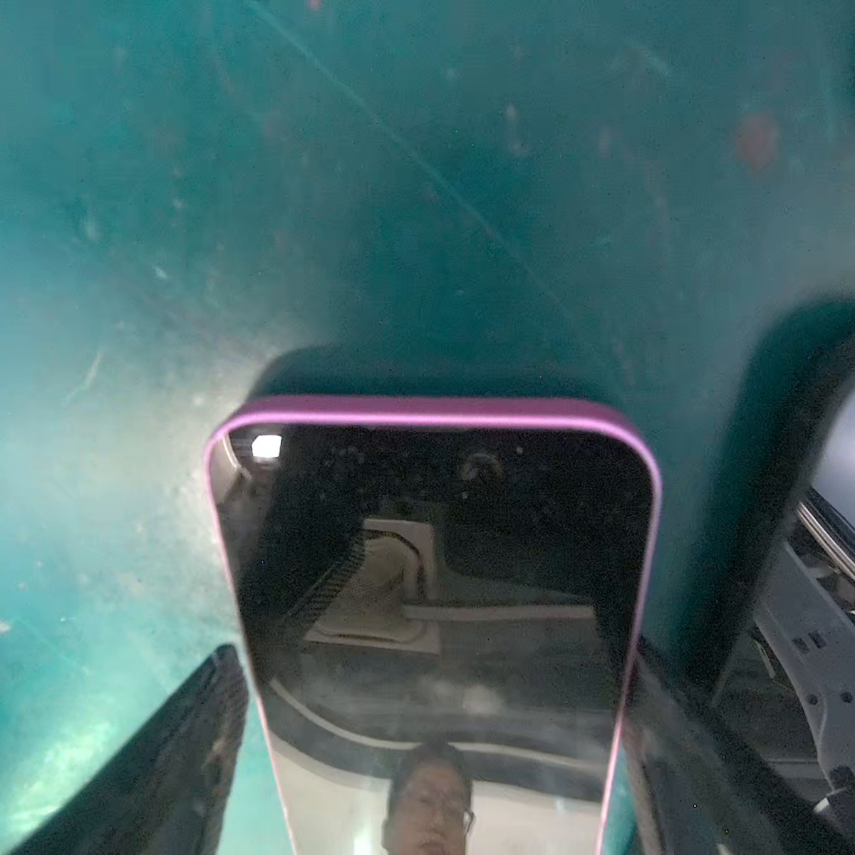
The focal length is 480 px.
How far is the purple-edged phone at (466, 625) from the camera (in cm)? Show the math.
Actual size ≈ 6.9 cm
Opposite edges: (242, 625), (638, 625)
Size in the image = 638 - 242 = 396 px
Depth = focal length * actual size / size in the image = 480 * 6.9 / 396 = 8.4 cm
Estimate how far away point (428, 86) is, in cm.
6.5
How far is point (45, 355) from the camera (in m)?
0.086
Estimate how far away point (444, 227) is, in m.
0.071
